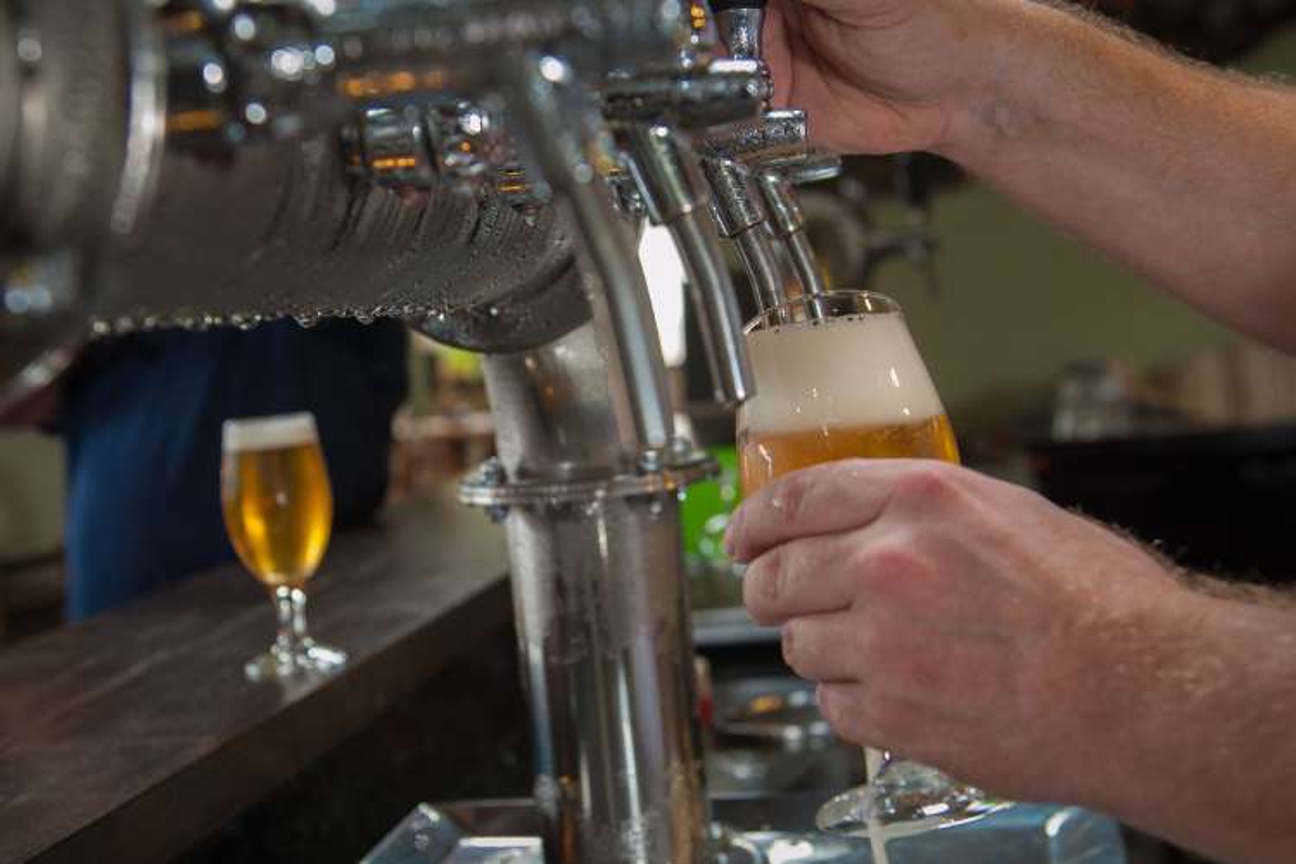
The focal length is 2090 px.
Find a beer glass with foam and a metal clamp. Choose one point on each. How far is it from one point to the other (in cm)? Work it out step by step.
Beer glass with foam: pixel (852, 415), depth ~ 70.4 cm
Metal clamp: pixel (578, 491), depth ~ 73.1 cm
Difference in the image plane ~ 9.7 cm
Depth difference = 73.1 - 70.4 = 2.7 cm
Distance = sqrt(difference in the image plane**2 + depth difference**2) = sqrt(9.7**2 + 2.7**2) = 10.1 cm
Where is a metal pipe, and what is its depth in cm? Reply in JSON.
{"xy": [598, 235], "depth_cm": 50.1}
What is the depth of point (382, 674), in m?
0.98
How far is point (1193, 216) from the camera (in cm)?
96.5
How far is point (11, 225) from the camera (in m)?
0.47
